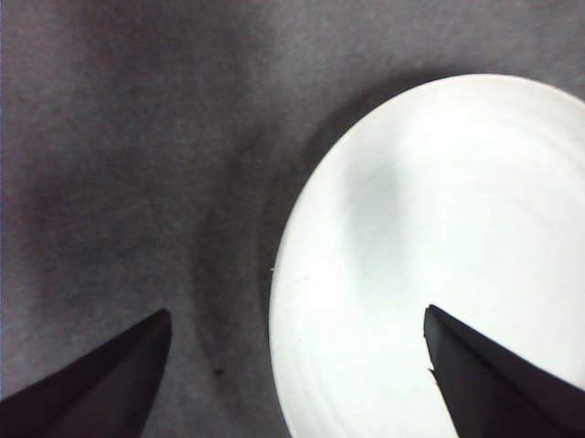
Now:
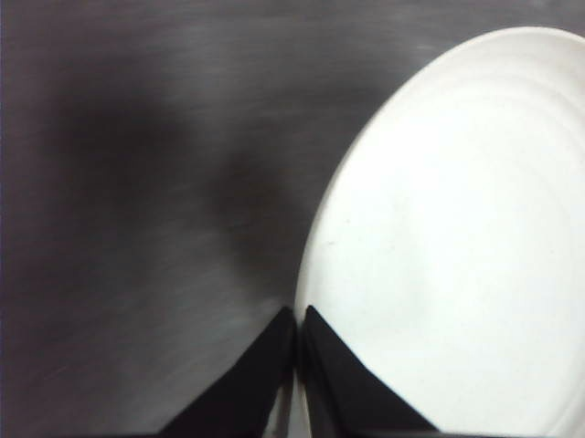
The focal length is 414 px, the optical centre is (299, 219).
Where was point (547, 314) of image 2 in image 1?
out of view
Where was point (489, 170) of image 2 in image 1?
out of view
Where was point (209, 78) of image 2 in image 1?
out of view
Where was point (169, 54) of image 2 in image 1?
out of view
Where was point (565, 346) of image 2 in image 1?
out of view
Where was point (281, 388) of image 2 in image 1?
on the gripper
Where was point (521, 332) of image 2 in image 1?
out of view
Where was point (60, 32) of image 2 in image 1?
out of view
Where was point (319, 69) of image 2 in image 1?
out of view
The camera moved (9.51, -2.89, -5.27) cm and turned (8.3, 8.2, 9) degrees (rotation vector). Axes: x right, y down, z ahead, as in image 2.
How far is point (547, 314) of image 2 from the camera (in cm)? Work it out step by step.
Match in image 1: out of view, so can't triangulate
Depth ≈ 17.4 cm
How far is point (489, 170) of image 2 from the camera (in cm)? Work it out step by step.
Match in image 1: out of view, so can't triangulate
Depth ≈ 15.4 cm
